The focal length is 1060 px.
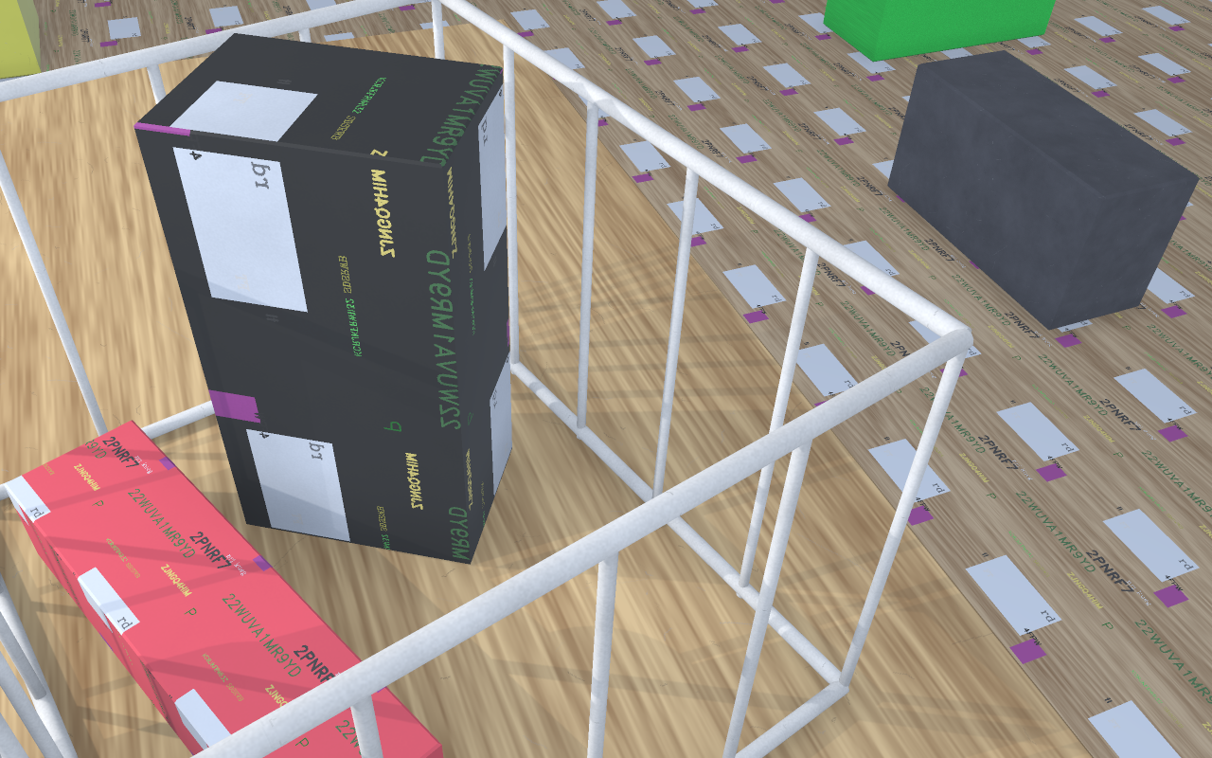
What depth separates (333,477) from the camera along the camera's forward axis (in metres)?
0.383

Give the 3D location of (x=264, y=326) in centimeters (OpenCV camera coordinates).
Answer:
(-11.0, -1.7, 33.9)

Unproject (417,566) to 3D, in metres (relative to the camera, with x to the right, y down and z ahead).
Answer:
(-0.072, 0.071, 0.401)

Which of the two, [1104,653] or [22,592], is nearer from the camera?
[22,592]

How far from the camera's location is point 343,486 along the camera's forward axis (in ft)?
1.264

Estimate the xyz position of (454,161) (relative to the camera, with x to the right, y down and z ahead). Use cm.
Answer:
(-4.3, -6.1, 29.7)

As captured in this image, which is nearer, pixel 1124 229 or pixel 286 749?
pixel 286 749

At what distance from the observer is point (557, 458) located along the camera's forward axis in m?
0.446

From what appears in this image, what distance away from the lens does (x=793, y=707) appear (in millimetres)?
363

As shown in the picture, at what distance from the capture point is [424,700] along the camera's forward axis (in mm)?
359

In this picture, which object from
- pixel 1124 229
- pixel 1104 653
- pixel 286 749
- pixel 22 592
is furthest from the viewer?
pixel 1124 229

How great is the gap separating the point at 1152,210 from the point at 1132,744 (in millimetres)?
797

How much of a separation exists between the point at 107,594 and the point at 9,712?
57 mm

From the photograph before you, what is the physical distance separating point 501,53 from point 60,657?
19.77 inches

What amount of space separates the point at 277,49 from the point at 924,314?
0.216 meters

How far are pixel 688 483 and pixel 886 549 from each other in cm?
12.1

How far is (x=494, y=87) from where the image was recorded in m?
0.328

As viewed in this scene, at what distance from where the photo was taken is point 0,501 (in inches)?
16.38

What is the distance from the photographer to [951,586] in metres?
0.405

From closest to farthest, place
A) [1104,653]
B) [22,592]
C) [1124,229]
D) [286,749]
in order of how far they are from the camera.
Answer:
[286,749], [22,592], [1104,653], [1124,229]

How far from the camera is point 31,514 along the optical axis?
361mm

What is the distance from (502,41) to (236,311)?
0.135 meters

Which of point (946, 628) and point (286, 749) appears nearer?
point (286, 749)
